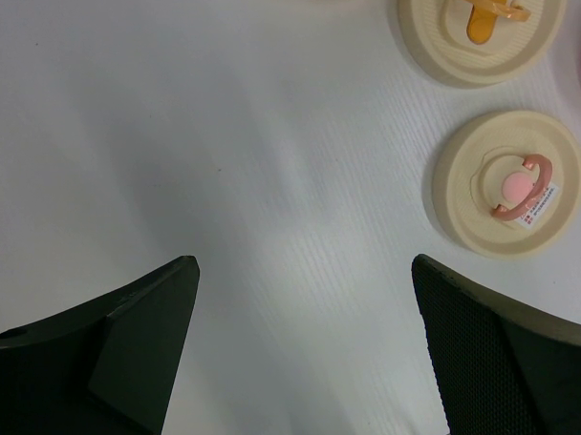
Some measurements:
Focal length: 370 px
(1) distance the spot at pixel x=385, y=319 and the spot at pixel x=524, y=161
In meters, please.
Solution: About 0.162 meters.
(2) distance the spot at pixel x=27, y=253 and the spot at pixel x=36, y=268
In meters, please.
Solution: About 0.013 meters.
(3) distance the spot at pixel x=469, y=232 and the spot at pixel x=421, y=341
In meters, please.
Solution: About 0.101 meters.
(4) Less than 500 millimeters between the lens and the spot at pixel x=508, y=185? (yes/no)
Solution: Yes.
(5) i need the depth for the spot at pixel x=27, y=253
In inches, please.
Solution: About 10.5 inches.
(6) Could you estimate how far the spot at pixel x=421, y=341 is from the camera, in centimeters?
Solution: About 31.1 centimeters.
